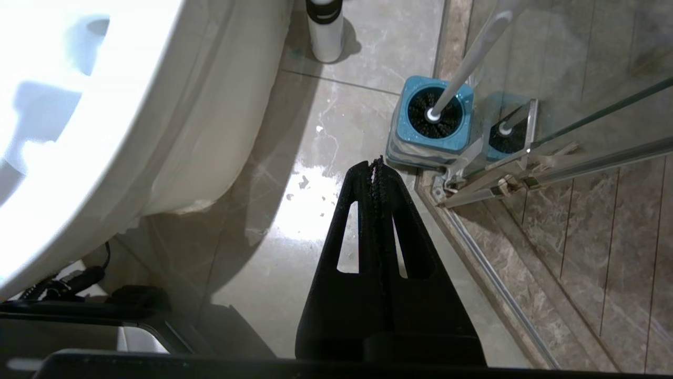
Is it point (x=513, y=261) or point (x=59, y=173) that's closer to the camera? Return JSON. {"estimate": "point (x=59, y=173)"}
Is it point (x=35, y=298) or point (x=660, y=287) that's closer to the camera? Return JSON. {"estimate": "point (x=35, y=298)"}
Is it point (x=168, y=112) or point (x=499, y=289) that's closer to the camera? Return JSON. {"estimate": "point (x=168, y=112)"}
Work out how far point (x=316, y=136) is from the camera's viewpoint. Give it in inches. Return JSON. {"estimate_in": 24.4}
